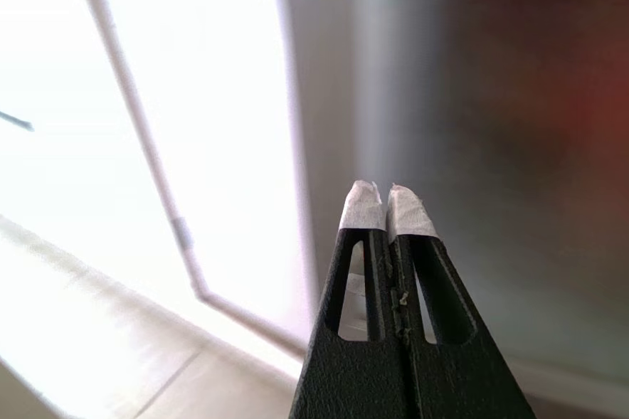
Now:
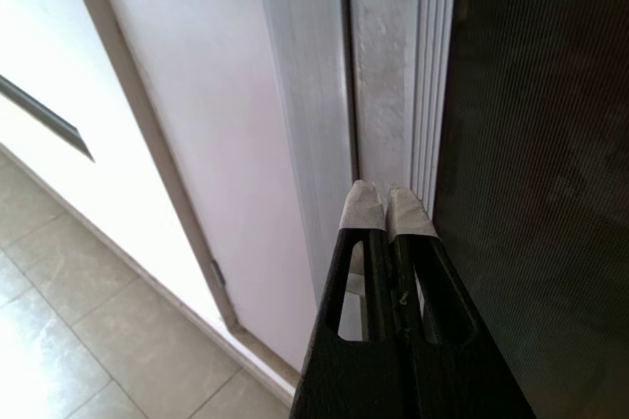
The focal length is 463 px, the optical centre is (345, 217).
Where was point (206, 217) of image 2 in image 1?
[178, 165]
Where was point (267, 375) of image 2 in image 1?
[233, 346]
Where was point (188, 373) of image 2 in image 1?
[151, 354]
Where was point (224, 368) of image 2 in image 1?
[188, 345]
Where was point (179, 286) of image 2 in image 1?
[140, 262]
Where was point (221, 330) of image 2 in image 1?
[186, 302]
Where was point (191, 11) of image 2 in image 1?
out of view
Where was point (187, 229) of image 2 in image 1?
[156, 183]
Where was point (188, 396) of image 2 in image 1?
[152, 375]
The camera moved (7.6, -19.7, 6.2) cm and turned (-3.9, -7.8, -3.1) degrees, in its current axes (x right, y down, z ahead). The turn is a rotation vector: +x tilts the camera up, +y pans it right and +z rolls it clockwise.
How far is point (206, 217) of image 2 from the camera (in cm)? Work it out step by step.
Match in image 1: (178, 165)
Lens distortion: small
Corrected for the turn = (178, 165) rotated by (3.9, 7.8, 3.1) degrees = (249, 128)
Parallax in y = 128 - 217 = -89 px
Pixels from centre = 128 - 217 = -89 px
Depth = (focal length * move down - pixels from centre * move ahead) / parallax = (463 * (-19.7) - (-89) * 6.2) / (-89) = (-9121.1 - (-551.8)) / (-89) = -8569.3 / (-89) = 96.3 cm
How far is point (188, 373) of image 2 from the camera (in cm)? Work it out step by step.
Match in image 1: (151, 354)
Lens distortion: small
Corrected for the turn = (151, 354) rotated by (3.9, 7.8, 3.1) degrees = (218, 307)
Parallax in y = 307 - 373 = -66 px
Pixels from centre = 307 - 217 = 90 px
Depth = (focal length * move down - pixels from centre * move ahead) / parallax = (463 * (-19.7) - 90 * 6.2) / (-66) = (-9121.1 - 558) / (-66) = -9679.1 / (-66) = 146.7 cm
